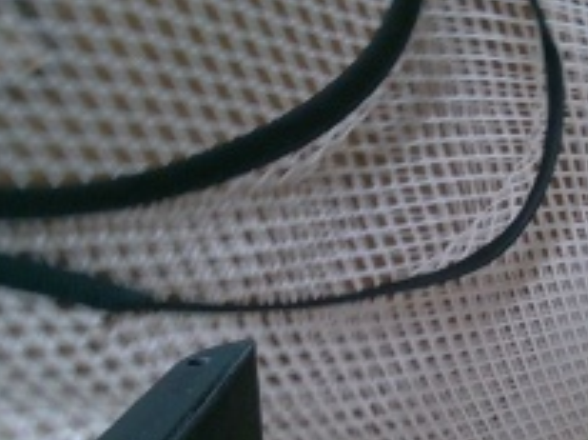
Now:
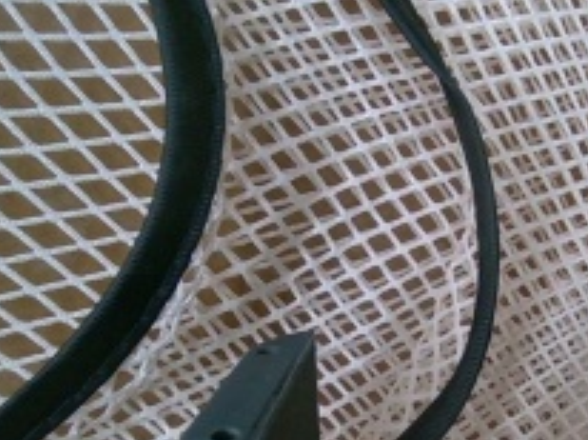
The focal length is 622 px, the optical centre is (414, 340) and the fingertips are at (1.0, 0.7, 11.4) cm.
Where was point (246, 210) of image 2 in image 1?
[381, 111]
